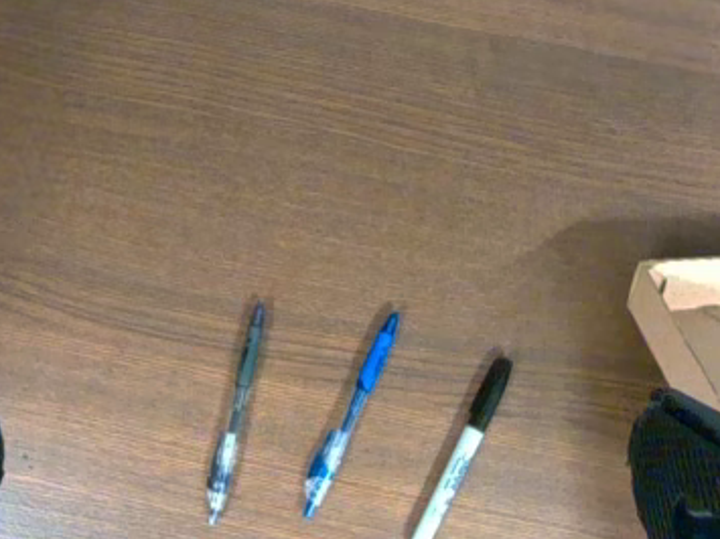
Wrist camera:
Which way to the grey pen at column 226, row 454 from the tool tip, left or right? Left
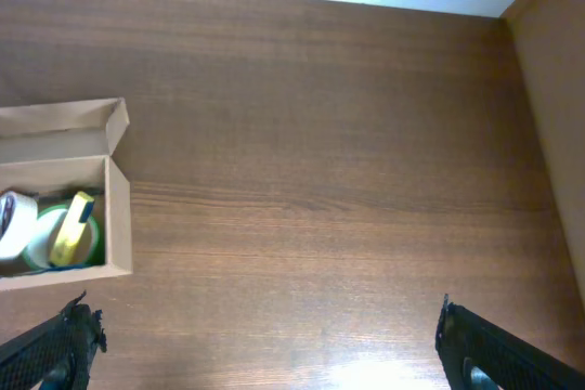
Which way to the pale tape roll at column 7, row 229 from the tool tip, left or right? Left
